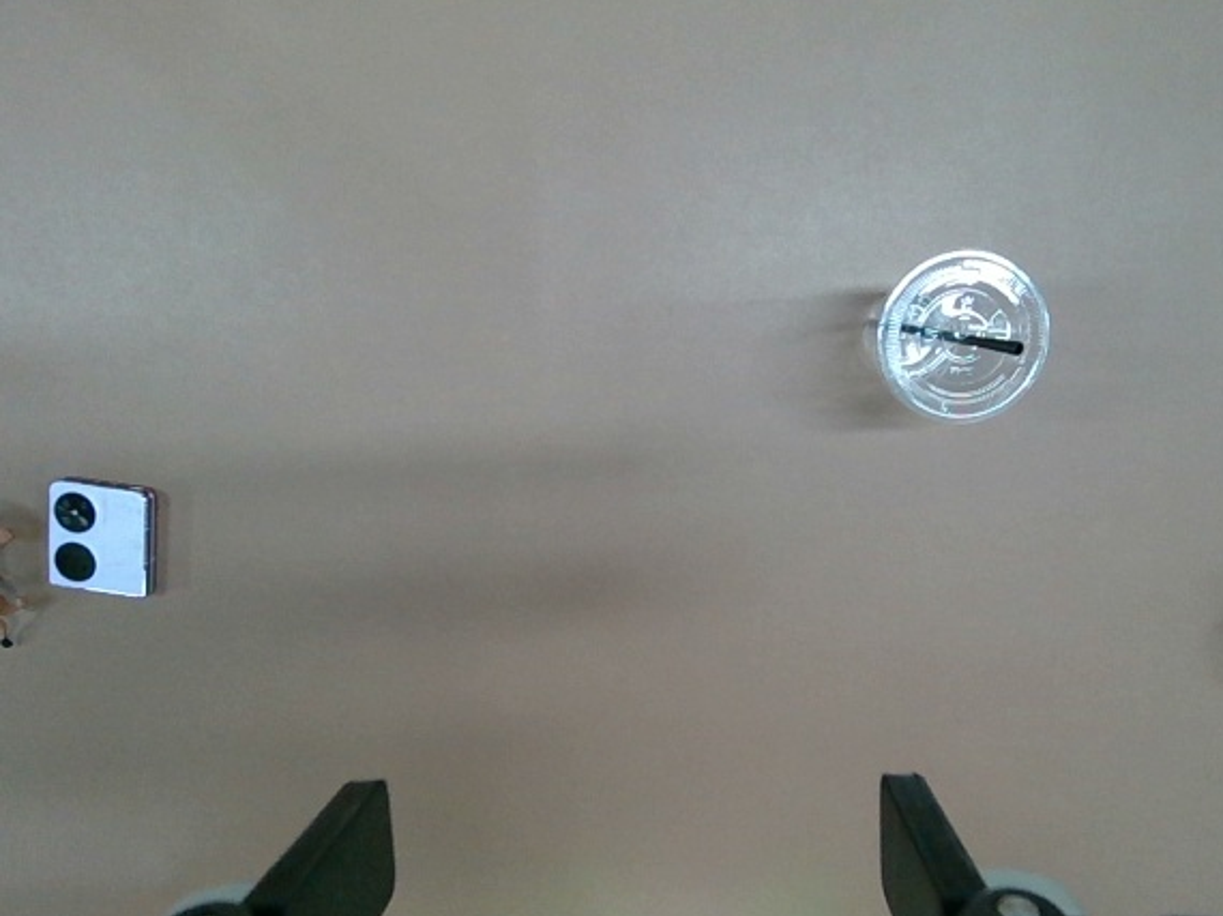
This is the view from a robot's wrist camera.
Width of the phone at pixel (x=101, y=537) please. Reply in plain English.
Edge to edge, the phone at pixel (x=101, y=537) spans 8.4 cm.
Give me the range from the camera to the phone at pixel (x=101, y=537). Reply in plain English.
Measured from the camera, the phone at pixel (x=101, y=537) is 63.8 cm away.
